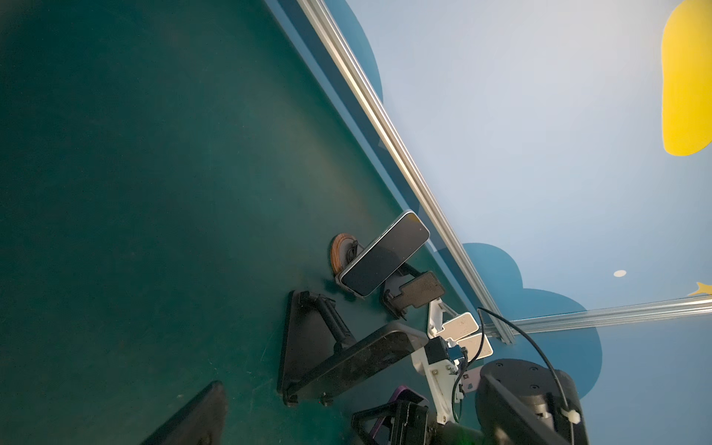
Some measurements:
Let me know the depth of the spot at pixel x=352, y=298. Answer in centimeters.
Roughly 39.6 cm
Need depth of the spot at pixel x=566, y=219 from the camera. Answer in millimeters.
Roughly 579 mm
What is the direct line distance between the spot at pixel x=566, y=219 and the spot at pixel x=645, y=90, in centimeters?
Roughly 25.6 cm
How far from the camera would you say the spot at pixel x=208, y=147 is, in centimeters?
Roughly 28.0 cm
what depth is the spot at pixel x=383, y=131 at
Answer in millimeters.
Roughly 507 mm
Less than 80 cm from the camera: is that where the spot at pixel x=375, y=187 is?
Yes
